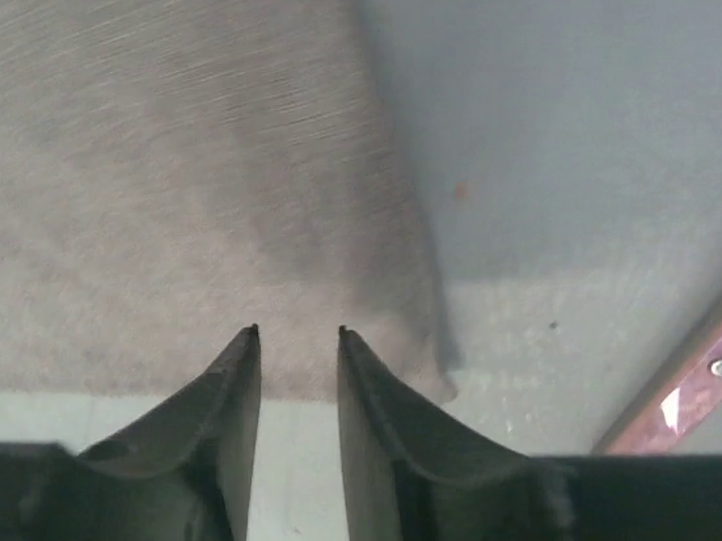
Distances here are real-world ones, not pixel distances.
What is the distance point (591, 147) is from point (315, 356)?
0.10m

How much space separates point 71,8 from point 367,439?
0.383 ft

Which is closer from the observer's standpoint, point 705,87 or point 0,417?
point 705,87

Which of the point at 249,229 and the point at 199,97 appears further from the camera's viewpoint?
the point at 249,229

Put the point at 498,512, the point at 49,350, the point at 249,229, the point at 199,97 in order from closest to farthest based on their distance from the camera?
the point at 498,512
the point at 199,97
the point at 249,229
the point at 49,350

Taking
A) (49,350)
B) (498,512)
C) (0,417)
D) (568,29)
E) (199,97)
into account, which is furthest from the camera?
(0,417)

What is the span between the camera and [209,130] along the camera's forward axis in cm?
13.6

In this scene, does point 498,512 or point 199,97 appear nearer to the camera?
point 498,512

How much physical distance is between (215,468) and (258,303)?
3.54 inches

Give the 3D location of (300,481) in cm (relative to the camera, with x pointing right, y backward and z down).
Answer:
(-2.4, -22.4, 8.4)

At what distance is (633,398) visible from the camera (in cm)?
15.6

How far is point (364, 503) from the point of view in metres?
0.10

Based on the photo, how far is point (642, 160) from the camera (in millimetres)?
118

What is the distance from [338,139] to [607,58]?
5.5 centimetres

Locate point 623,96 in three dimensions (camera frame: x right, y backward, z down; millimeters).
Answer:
(49, -111, -33)

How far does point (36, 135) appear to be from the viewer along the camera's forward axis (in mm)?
150

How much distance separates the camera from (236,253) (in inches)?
6.23

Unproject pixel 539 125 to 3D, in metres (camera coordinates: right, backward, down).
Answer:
(0.036, -0.118, -0.029)

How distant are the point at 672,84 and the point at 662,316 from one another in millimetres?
55

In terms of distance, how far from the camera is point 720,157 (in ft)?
0.38

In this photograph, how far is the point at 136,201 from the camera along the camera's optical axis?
0.15 meters

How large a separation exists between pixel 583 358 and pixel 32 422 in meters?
0.25

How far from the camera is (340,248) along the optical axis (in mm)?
148
